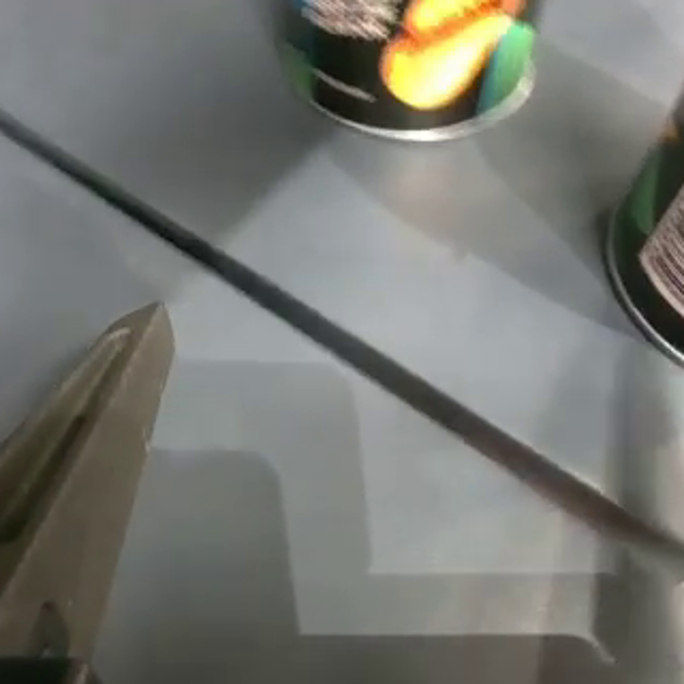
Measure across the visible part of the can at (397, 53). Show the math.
True span: about 6.4 cm
Endpoints: (283, 53), (531, 53)
Apparent span = 531 - 283 = 248 px
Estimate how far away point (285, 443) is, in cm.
13.7
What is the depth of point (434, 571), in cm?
12.7
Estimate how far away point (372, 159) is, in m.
0.175
